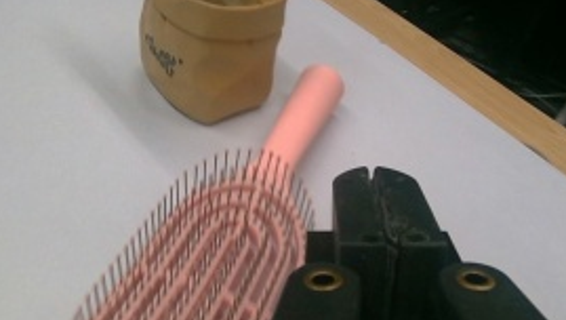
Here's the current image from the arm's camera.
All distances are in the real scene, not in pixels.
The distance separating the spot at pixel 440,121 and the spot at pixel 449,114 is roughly 0.013 m.
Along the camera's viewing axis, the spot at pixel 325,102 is 0.278 m out.
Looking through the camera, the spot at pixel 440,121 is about 0.328 m away.
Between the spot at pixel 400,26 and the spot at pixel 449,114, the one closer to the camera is the spot at pixel 449,114.
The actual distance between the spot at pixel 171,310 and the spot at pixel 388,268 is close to 0.139 m.
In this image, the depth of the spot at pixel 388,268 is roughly 0.075 m.
